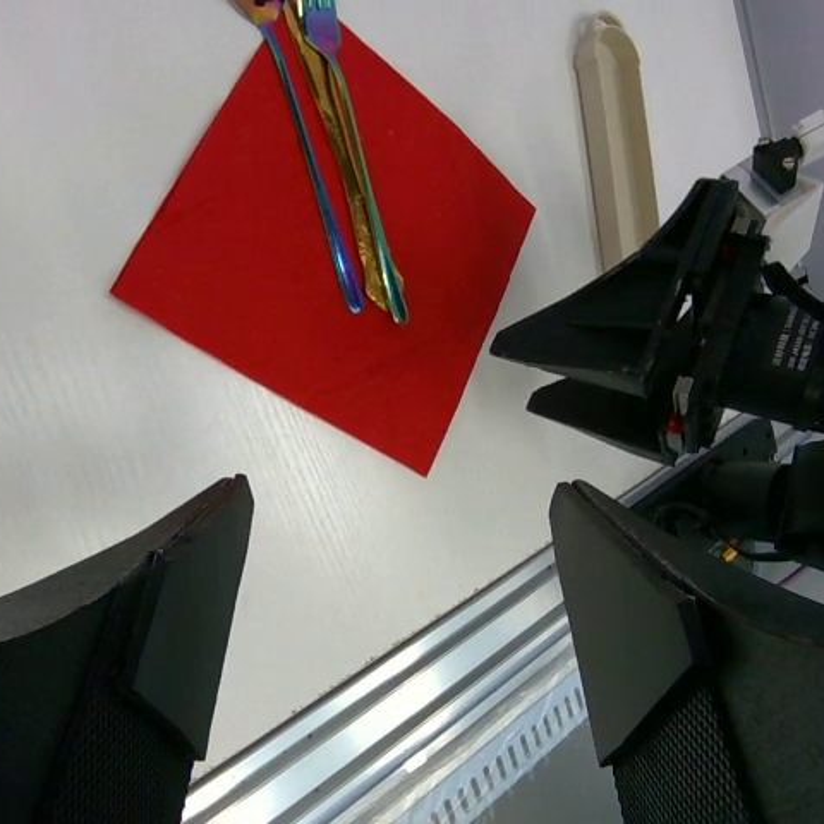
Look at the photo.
(1) To centre the red paper napkin at <229, 266>, which direction would be counterproductive to pan, right or left?
(a) left
(b) right
Solution: b
(2) Which side of the image centre has room free of the red paper napkin at <229, 266>, left or right?
(a) right
(b) left
Solution: a
(3) Which side of the fork at <323, 26> is its near side to the gripper, left or right, as the camera sees it?
(a) right
(b) left
Solution: a
(4) To close the horizontal gap between the fork at <323, 26> and the gripper by moving only the fork at <323, 26>, should it be shifted right or left?
(a) left
(b) right
Solution: b
